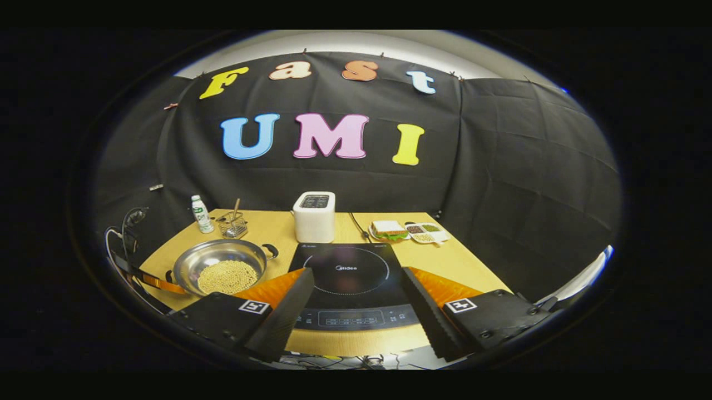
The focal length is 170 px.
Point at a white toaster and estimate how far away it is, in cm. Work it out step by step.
Position in the image: (314, 216)
Opposite edges: (293, 217), (335, 217)
Size in the image = 335 - 293 = 42 px
True size: about 12.6 cm
Distance = focal length * true size / size in the image = 170 * 12.6 / 42 = 51.0 cm
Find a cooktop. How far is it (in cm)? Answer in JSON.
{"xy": [347, 272], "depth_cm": 37.7}
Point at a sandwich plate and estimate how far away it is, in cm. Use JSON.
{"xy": [389, 229], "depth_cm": 57.9}
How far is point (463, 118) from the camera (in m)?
0.777
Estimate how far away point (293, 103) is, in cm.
67.0
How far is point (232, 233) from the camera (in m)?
0.493
